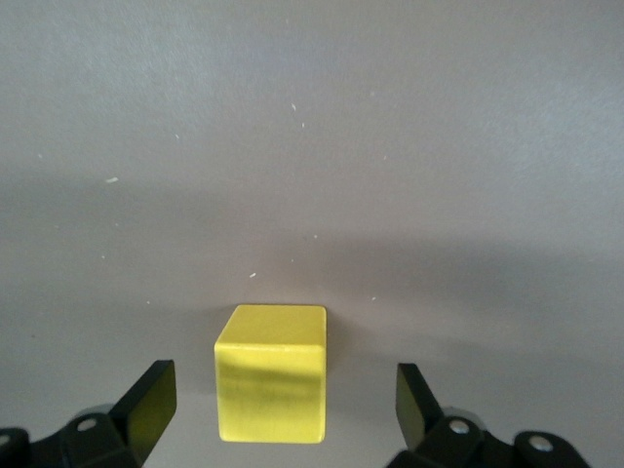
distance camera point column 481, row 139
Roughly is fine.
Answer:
19 centimeters
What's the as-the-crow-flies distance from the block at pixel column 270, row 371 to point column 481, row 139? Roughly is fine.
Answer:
16 centimeters
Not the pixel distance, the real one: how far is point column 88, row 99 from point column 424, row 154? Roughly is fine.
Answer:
18 centimeters
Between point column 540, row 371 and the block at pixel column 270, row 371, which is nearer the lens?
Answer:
The block at pixel column 270, row 371
